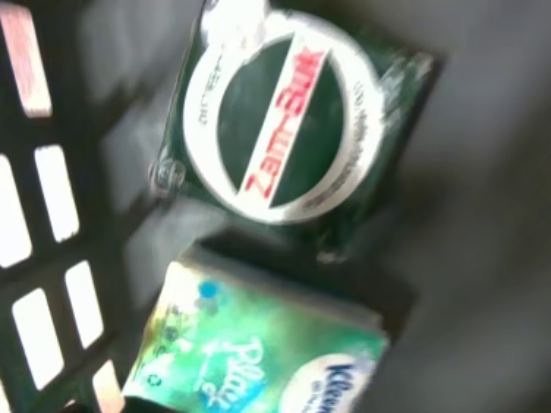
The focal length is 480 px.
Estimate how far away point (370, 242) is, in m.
0.169
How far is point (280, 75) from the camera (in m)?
0.130
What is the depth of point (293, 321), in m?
0.151
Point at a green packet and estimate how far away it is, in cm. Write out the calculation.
Pixel: (298, 94)
Edge pixels: (178, 80), (397, 152)
Span in the image = sqrt((397 - 178)^2 + (152 - 80)^2) = 231 px
True span: about 6.5 cm
Depth = focal length * true span / span in the image = 480 * 6.5 / 231 = 13.5 cm
